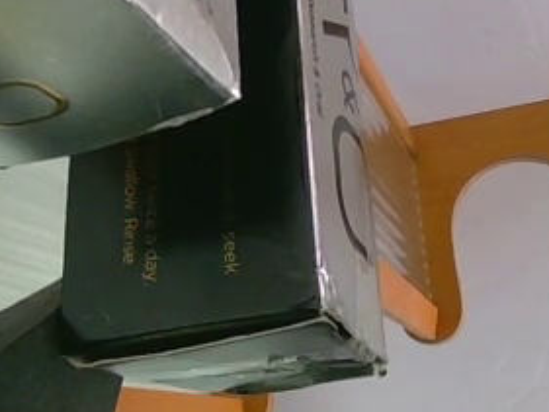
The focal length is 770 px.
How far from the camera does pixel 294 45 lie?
0.110 meters

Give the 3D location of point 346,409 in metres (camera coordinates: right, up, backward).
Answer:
(0.064, -0.177, -0.670)

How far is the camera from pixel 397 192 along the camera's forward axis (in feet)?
1.489

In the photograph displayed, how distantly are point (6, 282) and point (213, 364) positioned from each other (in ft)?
0.802

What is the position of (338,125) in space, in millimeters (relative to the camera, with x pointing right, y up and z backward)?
(10, 13, -121)

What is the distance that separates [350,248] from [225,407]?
38.9 cm

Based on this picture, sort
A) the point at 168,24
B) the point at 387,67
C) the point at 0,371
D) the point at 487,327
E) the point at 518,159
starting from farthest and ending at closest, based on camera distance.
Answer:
the point at 487,327 > the point at 387,67 > the point at 518,159 > the point at 0,371 > the point at 168,24

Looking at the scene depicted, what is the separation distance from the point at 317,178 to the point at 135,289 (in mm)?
30

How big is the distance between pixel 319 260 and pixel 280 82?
27 millimetres

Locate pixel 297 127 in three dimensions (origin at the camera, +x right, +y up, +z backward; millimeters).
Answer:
(3, 11, -106)

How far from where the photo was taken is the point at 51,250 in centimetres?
37.0

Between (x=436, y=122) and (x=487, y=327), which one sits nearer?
(x=436, y=122)

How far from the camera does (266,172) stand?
0.106 metres

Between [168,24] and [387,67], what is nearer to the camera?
[168,24]

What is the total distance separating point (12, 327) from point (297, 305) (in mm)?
39

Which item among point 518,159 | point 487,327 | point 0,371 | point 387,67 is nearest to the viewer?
point 0,371

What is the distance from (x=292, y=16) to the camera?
4.40 inches

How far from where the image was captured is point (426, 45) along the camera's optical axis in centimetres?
54.4

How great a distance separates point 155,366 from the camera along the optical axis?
0.379ft

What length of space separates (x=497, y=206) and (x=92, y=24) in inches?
21.13

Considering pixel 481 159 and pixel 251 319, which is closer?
pixel 251 319

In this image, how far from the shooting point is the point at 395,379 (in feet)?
2.129

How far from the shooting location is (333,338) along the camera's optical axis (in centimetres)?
10.9
